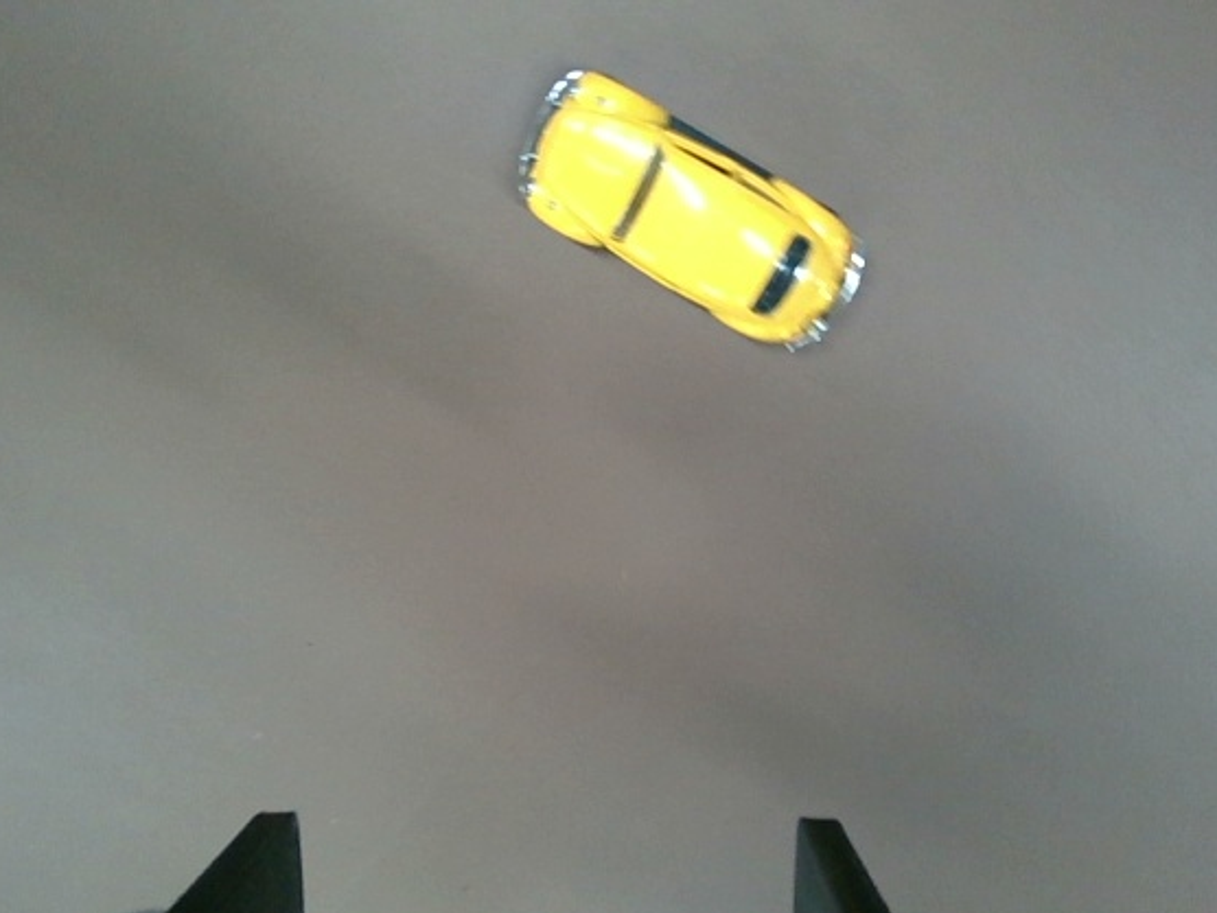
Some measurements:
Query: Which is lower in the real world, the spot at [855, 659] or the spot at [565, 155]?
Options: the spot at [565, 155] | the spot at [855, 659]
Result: the spot at [855, 659]
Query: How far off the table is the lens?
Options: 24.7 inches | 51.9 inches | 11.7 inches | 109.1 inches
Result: 11.7 inches
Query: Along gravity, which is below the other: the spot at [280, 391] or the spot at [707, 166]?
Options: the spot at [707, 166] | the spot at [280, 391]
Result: the spot at [280, 391]
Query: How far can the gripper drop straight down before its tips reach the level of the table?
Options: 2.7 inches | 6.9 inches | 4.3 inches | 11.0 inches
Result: 6.9 inches
